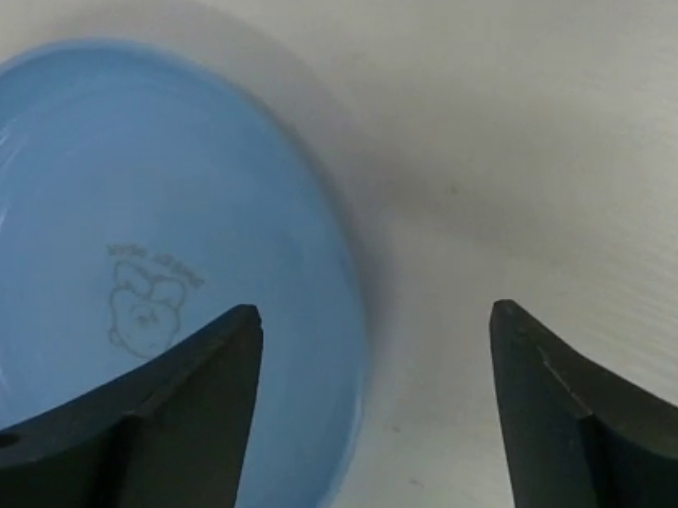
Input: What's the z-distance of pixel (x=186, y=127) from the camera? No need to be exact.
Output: Approximately 23 centimeters.
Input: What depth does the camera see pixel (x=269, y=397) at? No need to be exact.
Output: 24 centimeters, roughly.
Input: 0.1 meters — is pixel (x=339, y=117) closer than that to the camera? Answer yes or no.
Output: no
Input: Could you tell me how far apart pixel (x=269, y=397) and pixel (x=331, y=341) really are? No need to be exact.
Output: Somewhere around 3 centimeters.
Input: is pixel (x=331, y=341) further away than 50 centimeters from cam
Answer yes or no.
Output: no
